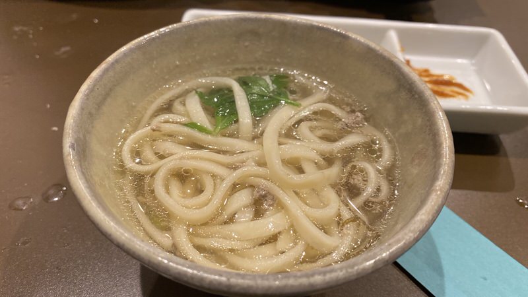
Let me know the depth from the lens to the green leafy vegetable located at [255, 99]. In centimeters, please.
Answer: 17.9 cm
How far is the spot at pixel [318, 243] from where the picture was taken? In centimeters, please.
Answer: 14.0 cm
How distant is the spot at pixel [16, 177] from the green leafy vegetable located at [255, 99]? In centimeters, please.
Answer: 9.2 cm
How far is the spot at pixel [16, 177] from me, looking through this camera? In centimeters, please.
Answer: 18.2 cm
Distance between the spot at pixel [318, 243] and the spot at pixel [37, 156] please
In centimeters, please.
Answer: 11.5 cm
